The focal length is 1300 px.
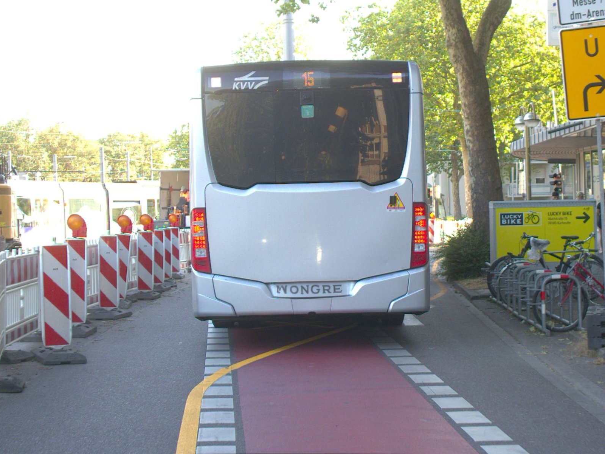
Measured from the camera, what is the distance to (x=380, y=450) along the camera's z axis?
8316 mm

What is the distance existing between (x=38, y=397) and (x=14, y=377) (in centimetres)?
127

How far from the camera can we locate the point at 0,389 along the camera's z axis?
1072 centimetres

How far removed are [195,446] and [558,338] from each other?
7318 millimetres

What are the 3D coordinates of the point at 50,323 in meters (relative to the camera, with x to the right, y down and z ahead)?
(-2.55, 0.97, 13.06)

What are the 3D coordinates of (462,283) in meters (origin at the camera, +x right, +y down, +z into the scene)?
(3.22, 1.13, 26.15)

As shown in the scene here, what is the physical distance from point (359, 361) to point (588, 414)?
3718 millimetres

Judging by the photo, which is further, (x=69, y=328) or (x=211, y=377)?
(x=69, y=328)

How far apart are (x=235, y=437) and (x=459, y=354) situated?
525 cm

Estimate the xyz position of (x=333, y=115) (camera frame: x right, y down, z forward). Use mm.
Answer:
(311, -1119, 13060)

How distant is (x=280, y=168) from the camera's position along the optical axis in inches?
514

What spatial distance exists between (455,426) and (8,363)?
13.2 feet

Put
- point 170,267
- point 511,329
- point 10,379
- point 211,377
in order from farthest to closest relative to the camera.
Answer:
1. point 170,267
2. point 511,329
3. point 211,377
4. point 10,379

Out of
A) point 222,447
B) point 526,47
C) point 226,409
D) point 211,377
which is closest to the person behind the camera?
point 222,447

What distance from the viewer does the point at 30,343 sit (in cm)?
1497

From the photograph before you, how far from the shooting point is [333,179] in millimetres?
13088

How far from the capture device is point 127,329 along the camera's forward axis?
16.8 m

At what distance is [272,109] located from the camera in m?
13.0

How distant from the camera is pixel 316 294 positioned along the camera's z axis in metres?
13.1

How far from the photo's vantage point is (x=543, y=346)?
13907 mm

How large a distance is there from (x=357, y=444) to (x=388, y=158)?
5222 mm

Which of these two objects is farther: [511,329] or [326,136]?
[511,329]

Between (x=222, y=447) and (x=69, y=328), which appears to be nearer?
(x=222, y=447)
